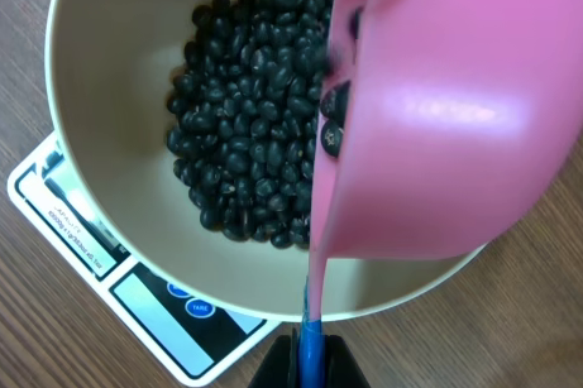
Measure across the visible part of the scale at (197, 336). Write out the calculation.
Real size ≈ 15.2 cm
Edge pixels: (14, 170), (237, 358)
Size in pixels = √((237 - 14)² + (358 - 170)²) = 292 px
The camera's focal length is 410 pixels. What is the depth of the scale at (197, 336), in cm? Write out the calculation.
Distance from the camera = focal length · real size / size in pixels = 410 · 15.2 / 292 = 21.3 cm
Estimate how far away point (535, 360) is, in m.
0.249
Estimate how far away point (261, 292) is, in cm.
14.6
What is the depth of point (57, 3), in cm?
12.7
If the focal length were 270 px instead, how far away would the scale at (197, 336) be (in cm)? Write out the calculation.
Distance from the camera = focal length · real size / size in pixels = 270 · 15.2 / 292 = 14.1 cm
